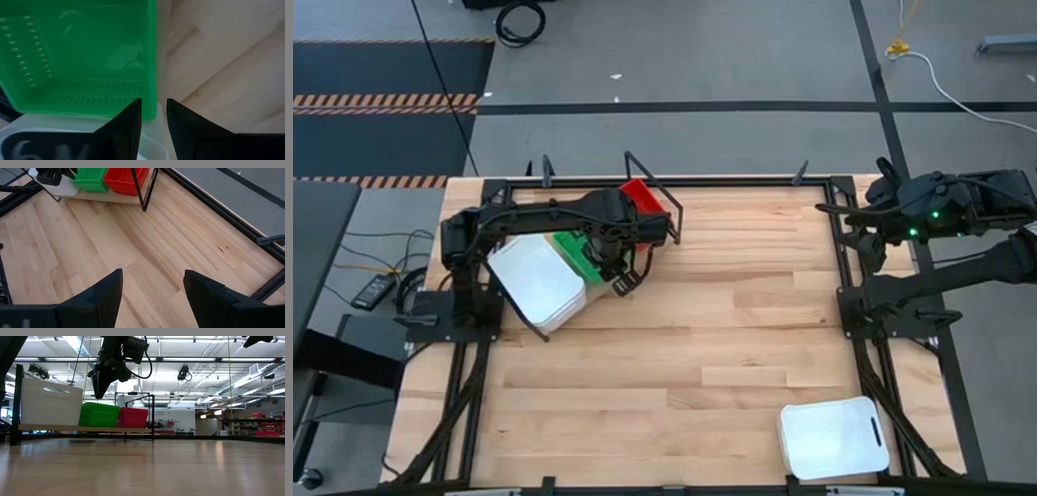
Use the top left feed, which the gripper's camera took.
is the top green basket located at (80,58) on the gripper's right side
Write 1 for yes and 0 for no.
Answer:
0
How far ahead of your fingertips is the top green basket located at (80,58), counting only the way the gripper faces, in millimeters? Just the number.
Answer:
130
